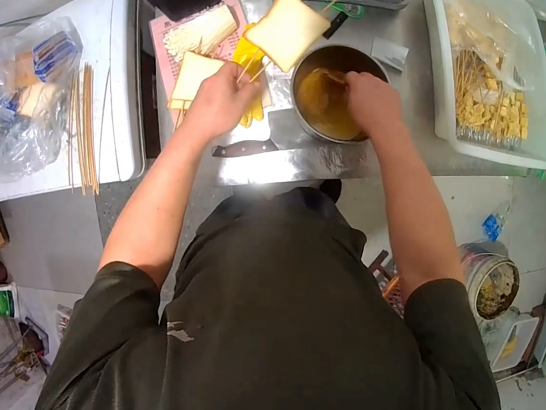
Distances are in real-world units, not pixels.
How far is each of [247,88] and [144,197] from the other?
20.1 centimetres

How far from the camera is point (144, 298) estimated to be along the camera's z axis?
0.300 meters

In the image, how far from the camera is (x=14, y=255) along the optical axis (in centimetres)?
148.2

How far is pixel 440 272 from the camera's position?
0.316 metres

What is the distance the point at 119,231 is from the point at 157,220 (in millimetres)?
50

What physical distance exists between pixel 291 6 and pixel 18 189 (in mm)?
795

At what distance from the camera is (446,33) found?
417 mm

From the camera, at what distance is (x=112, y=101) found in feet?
1.813

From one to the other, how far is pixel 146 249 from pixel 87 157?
0.405m

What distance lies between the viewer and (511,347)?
137.7cm

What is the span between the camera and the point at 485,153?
0.461 metres

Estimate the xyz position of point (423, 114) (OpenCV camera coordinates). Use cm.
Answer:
(32.8, -19.6, 56.3)

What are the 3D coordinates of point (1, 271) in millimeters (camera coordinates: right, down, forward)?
(-1958, 461, 1427)

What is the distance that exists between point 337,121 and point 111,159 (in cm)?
48.7

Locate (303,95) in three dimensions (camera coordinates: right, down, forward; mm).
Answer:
(63, -219, 566)

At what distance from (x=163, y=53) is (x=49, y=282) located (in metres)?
1.885

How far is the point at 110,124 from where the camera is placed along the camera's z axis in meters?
0.562

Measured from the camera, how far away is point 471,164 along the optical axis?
56.3cm
